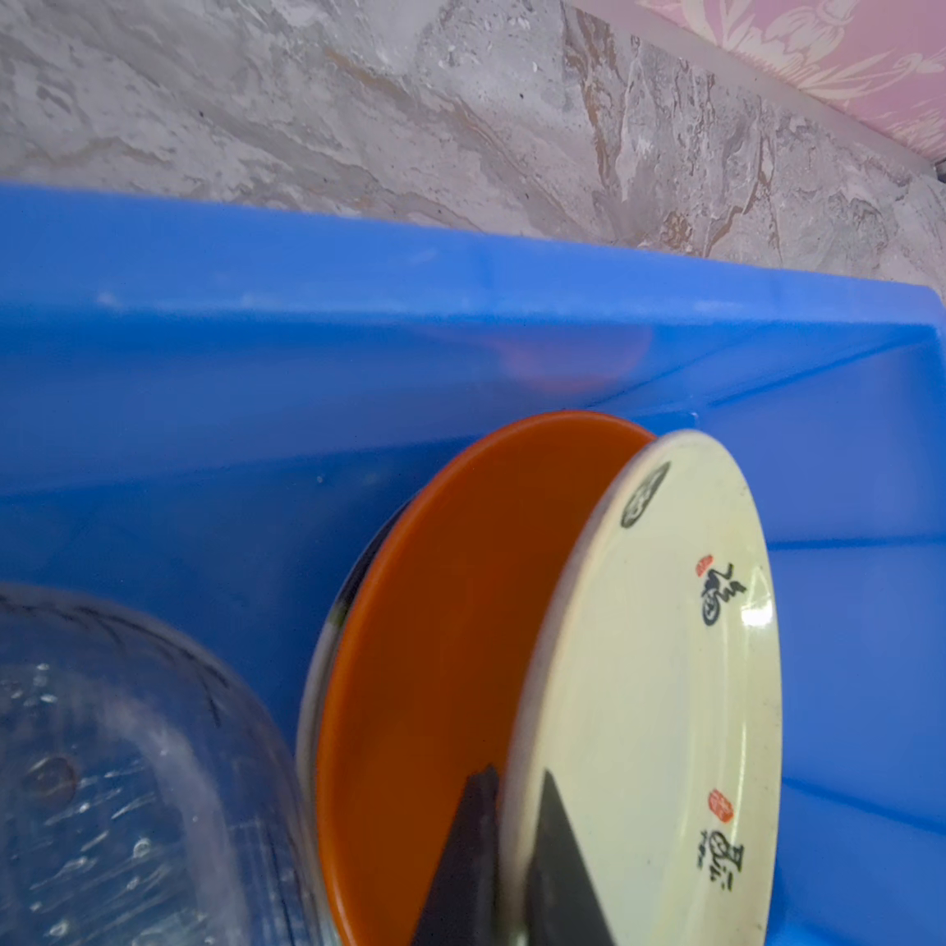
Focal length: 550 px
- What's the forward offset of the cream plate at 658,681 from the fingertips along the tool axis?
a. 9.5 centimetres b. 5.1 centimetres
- b.
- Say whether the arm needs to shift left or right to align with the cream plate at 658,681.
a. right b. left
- a.
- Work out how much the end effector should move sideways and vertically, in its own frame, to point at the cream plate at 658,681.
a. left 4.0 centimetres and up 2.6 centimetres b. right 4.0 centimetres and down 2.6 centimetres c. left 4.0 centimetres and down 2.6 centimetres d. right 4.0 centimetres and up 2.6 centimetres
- b.
